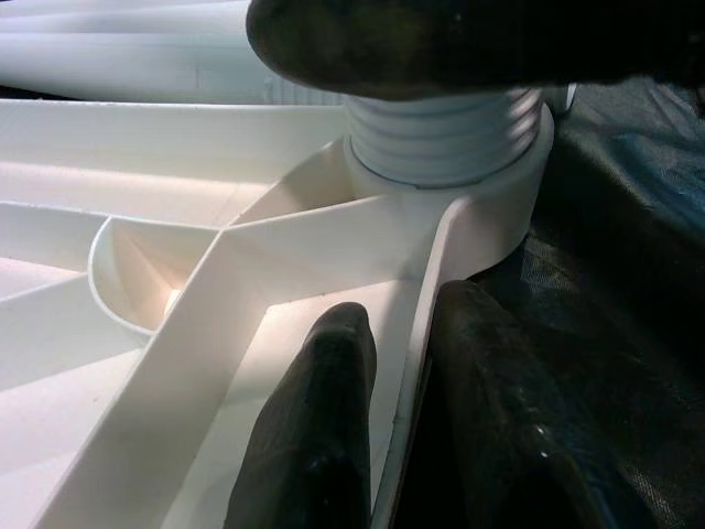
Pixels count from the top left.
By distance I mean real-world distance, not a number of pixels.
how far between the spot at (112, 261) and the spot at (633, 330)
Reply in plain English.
The distance separating the spot at (112, 261) and the spot at (633, 330) is roughly 13.8 cm.
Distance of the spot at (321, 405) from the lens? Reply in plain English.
The depth of the spot at (321, 405) is 6.2 cm.
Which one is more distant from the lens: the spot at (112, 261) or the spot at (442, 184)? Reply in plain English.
Measured from the camera, the farther of the spot at (112, 261) and the spot at (442, 184) is the spot at (112, 261).
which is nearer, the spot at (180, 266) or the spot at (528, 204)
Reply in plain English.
Comparing the spot at (180, 266) and the spot at (528, 204), the smaller distance from the camera belongs to the spot at (528, 204).
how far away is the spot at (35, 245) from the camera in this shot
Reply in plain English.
The camera's distance to the spot at (35, 245) comes out to 16.0 cm.
